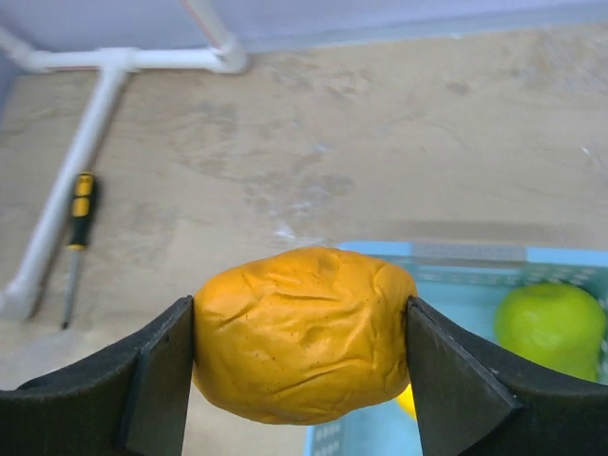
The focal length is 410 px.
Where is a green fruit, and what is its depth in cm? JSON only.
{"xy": [551, 315], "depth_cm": 28.3}
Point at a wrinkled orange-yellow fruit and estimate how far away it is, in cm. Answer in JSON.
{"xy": [302, 353], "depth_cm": 11.6}
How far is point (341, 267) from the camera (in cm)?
13.4
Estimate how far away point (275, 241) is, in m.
0.45
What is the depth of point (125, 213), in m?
0.52
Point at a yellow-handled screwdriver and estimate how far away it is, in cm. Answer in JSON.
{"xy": [86, 185], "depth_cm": 52.2}
